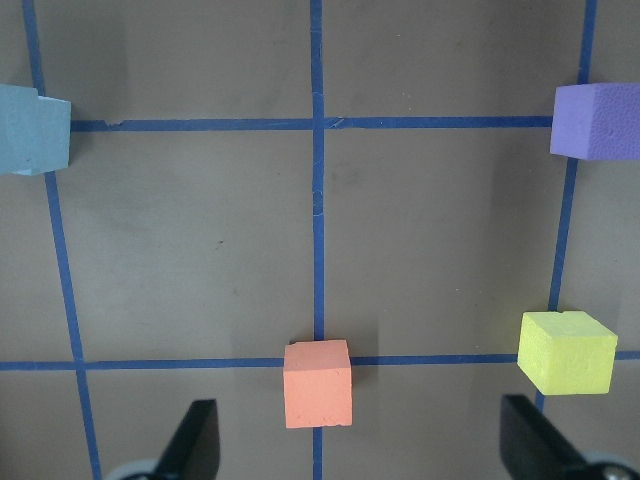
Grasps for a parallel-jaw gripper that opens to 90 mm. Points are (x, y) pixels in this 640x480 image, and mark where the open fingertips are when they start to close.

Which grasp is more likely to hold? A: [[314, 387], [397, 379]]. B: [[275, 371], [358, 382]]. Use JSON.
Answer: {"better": "B", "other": "finger_hits_object"}

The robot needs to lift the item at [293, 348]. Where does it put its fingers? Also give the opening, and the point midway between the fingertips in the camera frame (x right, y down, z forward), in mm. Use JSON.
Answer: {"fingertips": [[275, 382], [359, 379]], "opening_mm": 81, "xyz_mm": [-3, 135, 449]}

